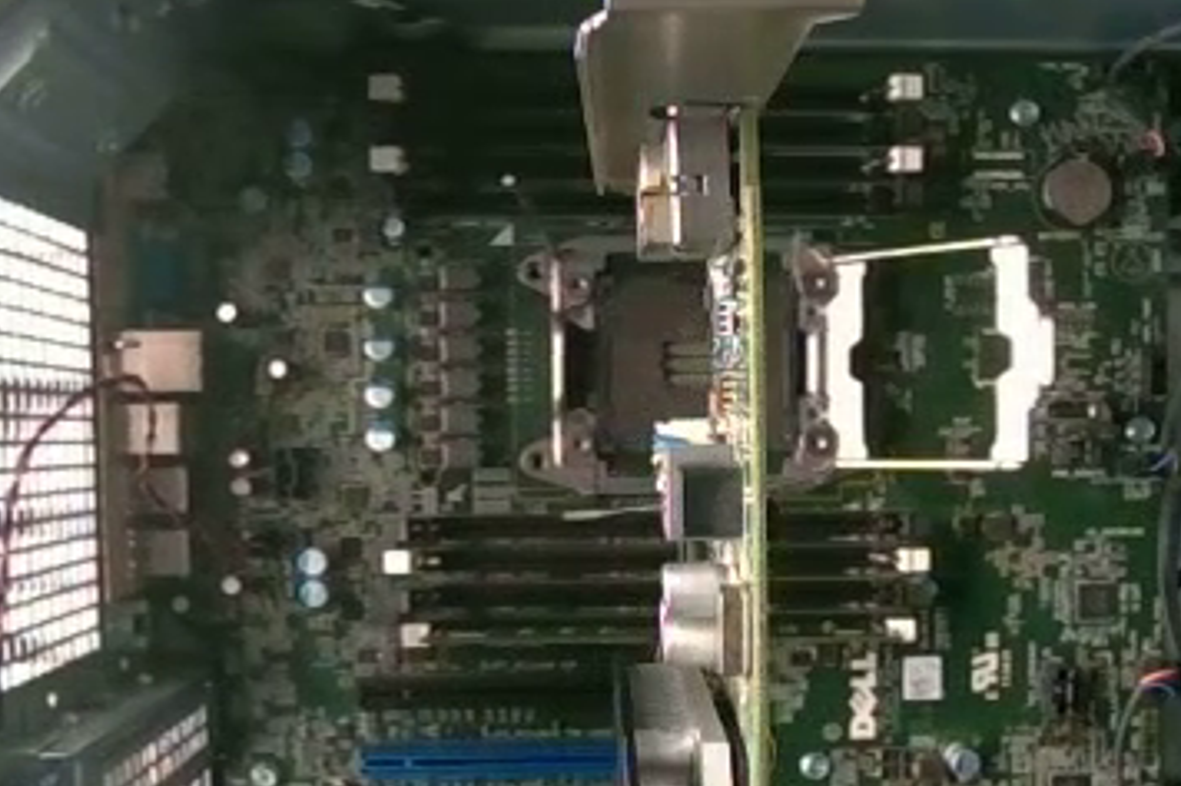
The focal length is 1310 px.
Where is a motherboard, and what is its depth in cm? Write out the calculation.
Location: (416, 552)
Edge pixels: (148, 521), (1149, 543)
Size in pixels = sqrt((1149 - 148)^2 + (543 - 521)^2) = 1001 px
True size ≈ 29.5 cm
Distance from the camera = focal length * true size / size in pixels = 1310 * 29.5 / 1001 = 38.6 cm
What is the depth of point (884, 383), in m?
0.39
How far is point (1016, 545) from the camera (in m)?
0.39
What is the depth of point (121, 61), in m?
0.30
